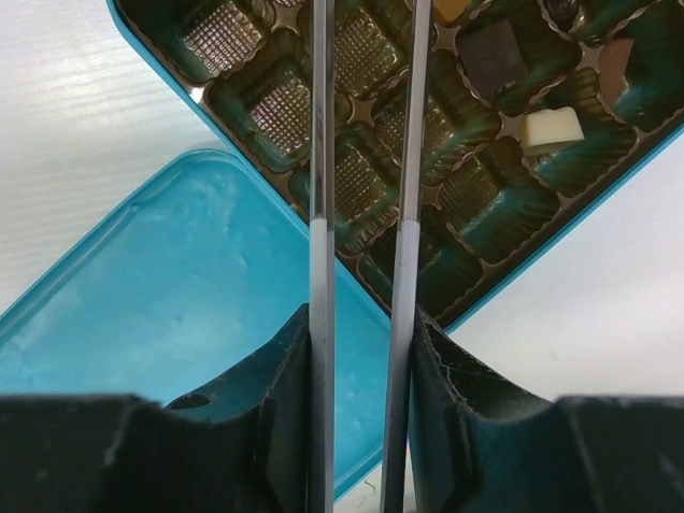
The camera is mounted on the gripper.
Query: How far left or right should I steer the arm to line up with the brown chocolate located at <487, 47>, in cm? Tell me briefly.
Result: Maybe 5.4 centimetres to the right.
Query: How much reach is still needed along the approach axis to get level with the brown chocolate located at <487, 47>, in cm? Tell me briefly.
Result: 11.6 centimetres more.
